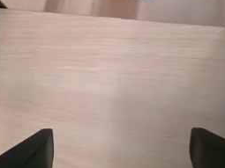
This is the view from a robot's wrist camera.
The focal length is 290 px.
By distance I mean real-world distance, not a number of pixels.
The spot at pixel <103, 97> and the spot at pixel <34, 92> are 5 cm apart.
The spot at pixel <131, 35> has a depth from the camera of 20 cm.
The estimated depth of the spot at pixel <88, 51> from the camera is 20 cm.
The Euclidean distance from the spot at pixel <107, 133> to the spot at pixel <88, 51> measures 6 cm.
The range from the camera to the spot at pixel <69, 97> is 20 cm.
